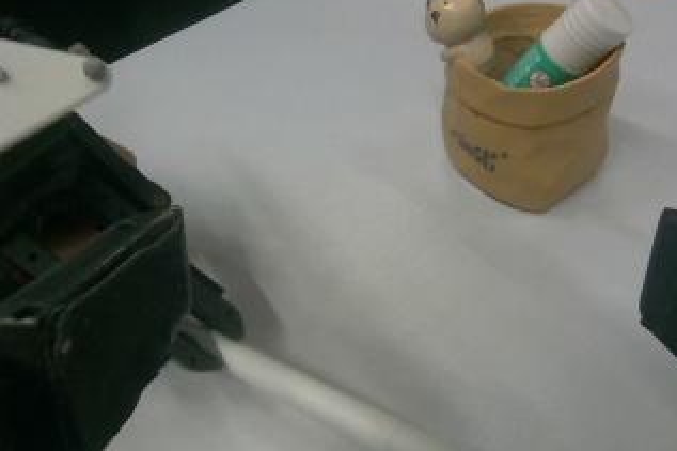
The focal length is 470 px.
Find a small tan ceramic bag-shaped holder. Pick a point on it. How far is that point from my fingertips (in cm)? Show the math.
Where the fingertips would meet: pixel (403, 225), depth ≈ 11.2 cm
Small tan ceramic bag-shaped holder: pixel (522, 133), depth ≈ 20.3 cm
Ahead = object depth - fingertip depth = 20.3 - 11.2 = 9.1 cm
Right of the fingertips ≈ 5.9 cm
Down from the fingertips ≈ -3.5 cm
Distance = √(ahead² + right² + down²) = √(9.1² + 5.9² + (-3.5)²) = 11.4 cm
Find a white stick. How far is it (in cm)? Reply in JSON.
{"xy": [366, 424], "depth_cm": 15.9}
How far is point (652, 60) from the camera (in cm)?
30.0
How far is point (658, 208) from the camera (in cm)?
22.3
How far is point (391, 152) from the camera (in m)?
0.295
